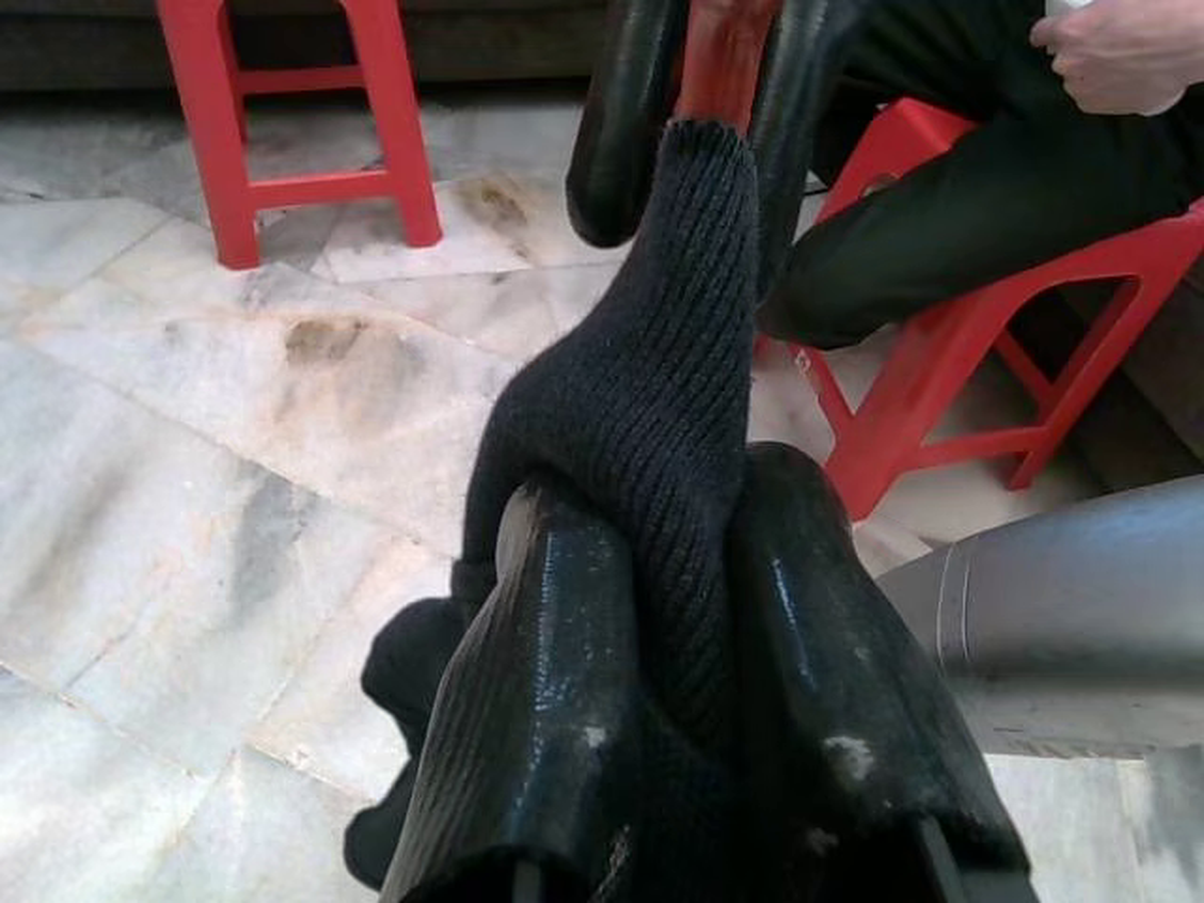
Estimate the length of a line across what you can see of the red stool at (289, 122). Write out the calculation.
Actual size ≈ 30.4 cm
Endpoints: (192, 141), (414, 100)
Size in pixels = sqrt((414 - 192)^2 + (141 - 100)^2) = 226 px
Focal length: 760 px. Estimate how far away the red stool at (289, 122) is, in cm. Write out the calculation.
Depth = focal length * actual size / size in pixels = 760 * 30.4 / 226 = 102.2 cm
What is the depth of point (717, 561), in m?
0.07
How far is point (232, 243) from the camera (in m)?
1.12
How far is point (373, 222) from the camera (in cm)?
125.1
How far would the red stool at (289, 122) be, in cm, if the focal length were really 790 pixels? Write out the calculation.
Depth = focal length * actual size / size in pixels = 790 * 30.4 / 226 = 106.3 cm
